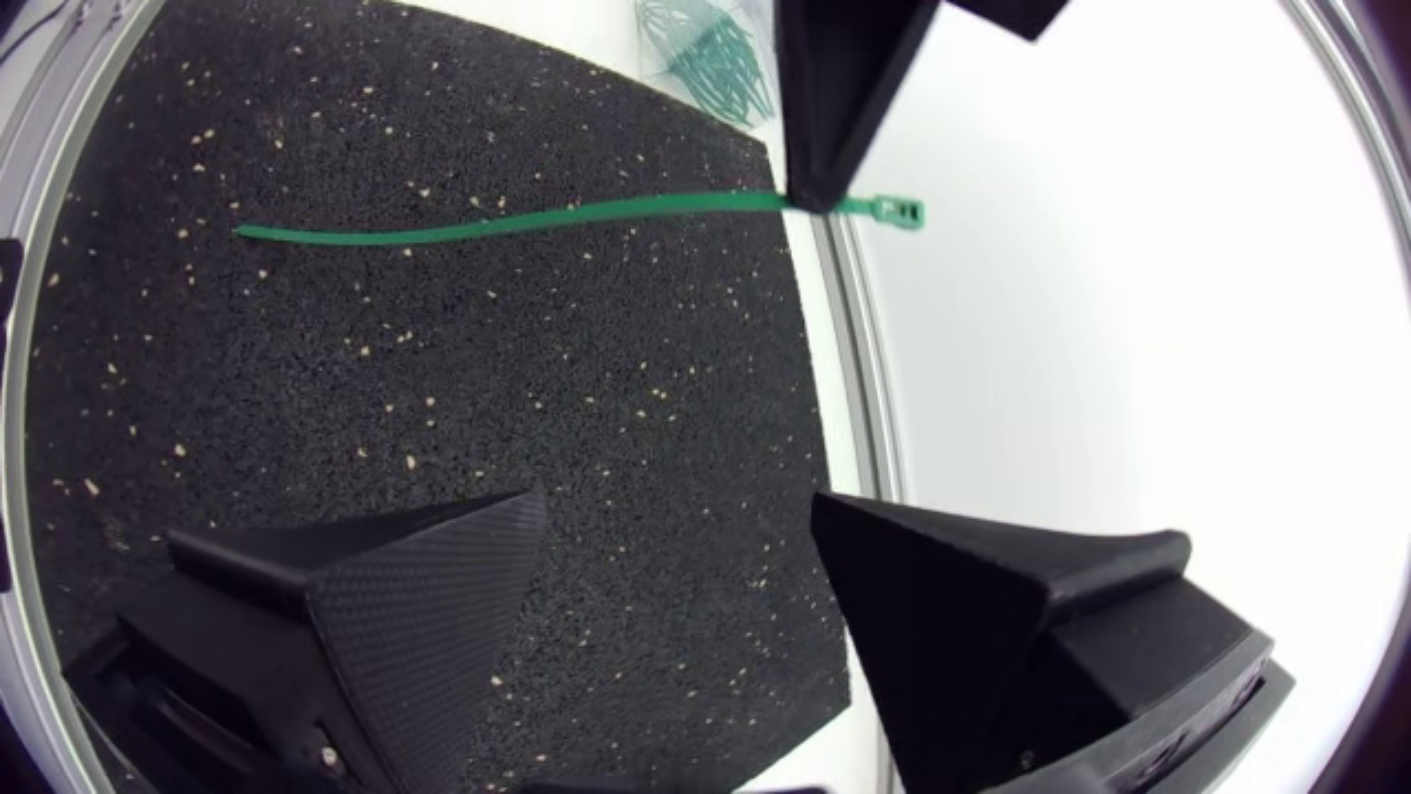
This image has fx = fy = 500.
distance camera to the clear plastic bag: 0.39 metres
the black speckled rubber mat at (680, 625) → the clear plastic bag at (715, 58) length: 0.46 metres
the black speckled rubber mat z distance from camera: 0.30 metres
